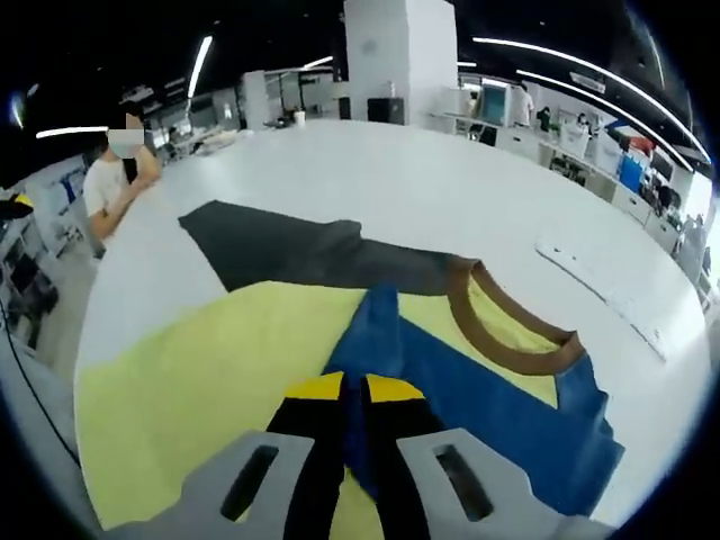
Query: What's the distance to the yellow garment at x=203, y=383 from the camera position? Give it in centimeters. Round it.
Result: 13 centimeters
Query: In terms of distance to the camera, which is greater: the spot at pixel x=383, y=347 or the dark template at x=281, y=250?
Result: the dark template at x=281, y=250
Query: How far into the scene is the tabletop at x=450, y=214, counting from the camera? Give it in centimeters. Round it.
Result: 30 centimeters
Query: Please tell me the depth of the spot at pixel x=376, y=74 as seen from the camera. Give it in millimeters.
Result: 2116 millimeters
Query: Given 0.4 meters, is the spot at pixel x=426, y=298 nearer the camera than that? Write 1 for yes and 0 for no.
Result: 1
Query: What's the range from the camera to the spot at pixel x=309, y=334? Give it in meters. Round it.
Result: 0.17 meters
